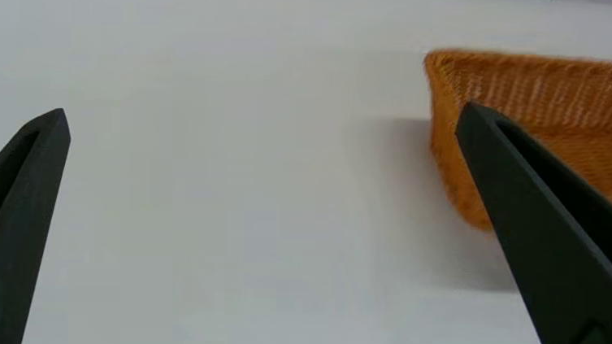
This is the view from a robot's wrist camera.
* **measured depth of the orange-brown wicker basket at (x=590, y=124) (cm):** 61.6
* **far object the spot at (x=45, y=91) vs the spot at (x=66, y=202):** spot at (x=45, y=91)
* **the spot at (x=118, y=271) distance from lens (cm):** 38.2
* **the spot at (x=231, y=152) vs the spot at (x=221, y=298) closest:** spot at (x=221, y=298)
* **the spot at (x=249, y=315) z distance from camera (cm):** 38.7
